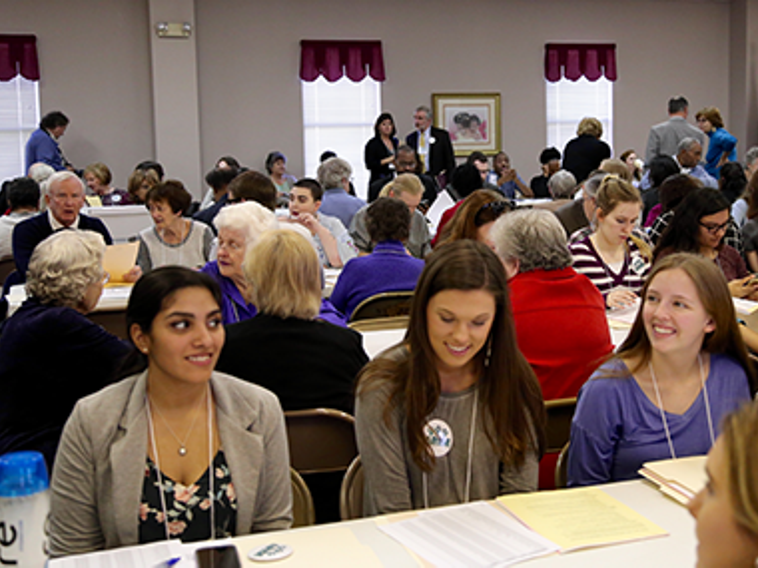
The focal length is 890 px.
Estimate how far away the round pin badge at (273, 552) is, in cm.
165.1
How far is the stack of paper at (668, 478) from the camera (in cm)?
198.5
